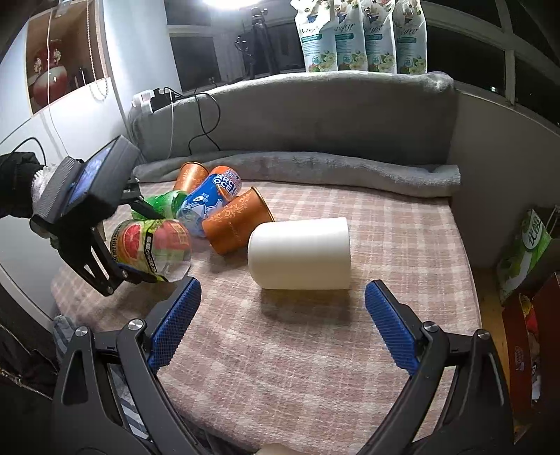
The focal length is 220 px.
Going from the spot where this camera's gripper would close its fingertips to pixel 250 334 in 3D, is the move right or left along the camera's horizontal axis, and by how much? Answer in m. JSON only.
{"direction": "left", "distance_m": 0.032}

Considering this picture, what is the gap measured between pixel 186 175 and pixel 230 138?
0.444ft

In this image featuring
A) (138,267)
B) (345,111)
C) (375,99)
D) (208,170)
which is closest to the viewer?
(138,267)

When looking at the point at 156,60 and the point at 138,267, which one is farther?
the point at 156,60

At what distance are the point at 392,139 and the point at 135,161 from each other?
388 millimetres

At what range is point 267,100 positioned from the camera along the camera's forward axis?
36.9cm

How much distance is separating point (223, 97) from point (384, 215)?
15.23 inches

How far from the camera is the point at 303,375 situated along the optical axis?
15.4cm

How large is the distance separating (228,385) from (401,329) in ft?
0.550

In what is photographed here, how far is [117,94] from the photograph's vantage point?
46.7cm

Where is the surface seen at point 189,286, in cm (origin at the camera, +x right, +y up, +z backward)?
(-4.8, -3.4, -10.2)

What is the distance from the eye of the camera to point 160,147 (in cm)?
54.7

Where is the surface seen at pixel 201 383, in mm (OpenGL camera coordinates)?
(-78, -157, -154)

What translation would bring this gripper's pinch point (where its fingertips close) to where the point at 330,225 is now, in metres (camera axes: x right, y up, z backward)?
(0.045, 0.032, -0.067)

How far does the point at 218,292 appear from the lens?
24.1 centimetres

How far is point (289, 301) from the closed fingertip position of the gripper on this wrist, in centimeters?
10.3

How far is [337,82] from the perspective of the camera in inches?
12.00

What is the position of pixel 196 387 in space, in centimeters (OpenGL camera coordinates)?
(-8.2, -16.1, -15.0)

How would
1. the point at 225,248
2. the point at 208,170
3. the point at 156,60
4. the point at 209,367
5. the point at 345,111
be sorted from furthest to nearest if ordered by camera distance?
the point at 156,60 → the point at 208,170 → the point at 345,111 → the point at 225,248 → the point at 209,367

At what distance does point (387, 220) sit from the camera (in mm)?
291

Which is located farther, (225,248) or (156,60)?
(156,60)

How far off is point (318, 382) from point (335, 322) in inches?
2.48

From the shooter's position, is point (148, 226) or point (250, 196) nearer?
point (148, 226)

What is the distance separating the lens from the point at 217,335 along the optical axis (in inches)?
7.71

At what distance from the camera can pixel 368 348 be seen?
0.162 m

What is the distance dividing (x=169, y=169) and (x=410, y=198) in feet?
1.880

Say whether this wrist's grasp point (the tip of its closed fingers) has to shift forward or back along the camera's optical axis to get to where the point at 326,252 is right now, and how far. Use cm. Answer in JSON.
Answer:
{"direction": "forward", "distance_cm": 5.5}
